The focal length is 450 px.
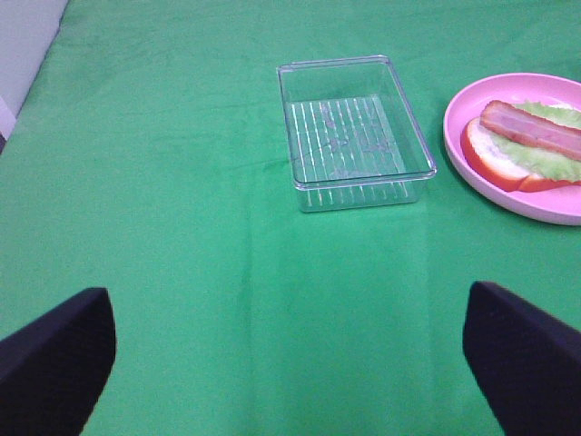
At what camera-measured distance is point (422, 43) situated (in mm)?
631

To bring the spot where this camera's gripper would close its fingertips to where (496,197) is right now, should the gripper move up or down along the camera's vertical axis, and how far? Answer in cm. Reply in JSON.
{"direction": "up", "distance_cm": 3.2}

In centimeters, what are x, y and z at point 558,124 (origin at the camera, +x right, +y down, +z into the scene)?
(28.5, -7.7, 47.8)

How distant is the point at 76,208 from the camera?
458mm

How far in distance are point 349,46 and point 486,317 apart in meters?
0.574

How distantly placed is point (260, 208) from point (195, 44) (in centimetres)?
31.5

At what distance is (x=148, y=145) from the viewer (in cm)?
51.3

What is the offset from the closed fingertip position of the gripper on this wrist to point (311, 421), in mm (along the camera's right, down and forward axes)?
(17, 131, 208)

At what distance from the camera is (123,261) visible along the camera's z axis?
1.371 feet

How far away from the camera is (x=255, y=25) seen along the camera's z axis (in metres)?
0.670

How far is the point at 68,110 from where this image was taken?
555 mm

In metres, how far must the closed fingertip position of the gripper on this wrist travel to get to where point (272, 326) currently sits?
0.265

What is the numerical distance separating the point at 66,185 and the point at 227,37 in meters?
0.315

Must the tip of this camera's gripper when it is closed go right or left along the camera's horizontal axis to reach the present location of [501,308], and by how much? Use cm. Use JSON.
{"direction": "right", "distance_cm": 4.9}

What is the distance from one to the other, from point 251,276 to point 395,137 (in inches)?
9.11

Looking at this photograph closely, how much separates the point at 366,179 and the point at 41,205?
0.328 m

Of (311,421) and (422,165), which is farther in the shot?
(422,165)

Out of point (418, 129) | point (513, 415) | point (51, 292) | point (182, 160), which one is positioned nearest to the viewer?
point (513, 415)

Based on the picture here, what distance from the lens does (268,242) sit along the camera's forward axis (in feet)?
1.399

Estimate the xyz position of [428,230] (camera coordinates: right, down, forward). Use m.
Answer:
(0.135, 0.031, 0.432)

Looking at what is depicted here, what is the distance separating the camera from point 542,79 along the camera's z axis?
0.523m

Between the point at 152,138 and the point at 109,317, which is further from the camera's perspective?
the point at 152,138

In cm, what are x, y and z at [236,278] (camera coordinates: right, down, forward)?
(-4.7, 7.2, 40.4)

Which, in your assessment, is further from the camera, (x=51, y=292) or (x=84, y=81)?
(x=84, y=81)

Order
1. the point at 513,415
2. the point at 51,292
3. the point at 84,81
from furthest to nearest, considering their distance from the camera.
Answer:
1. the point at 84,81
2. the point at 51,292
3. the point at 513,415

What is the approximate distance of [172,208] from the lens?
1.495ft

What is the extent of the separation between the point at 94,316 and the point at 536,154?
1.504ft
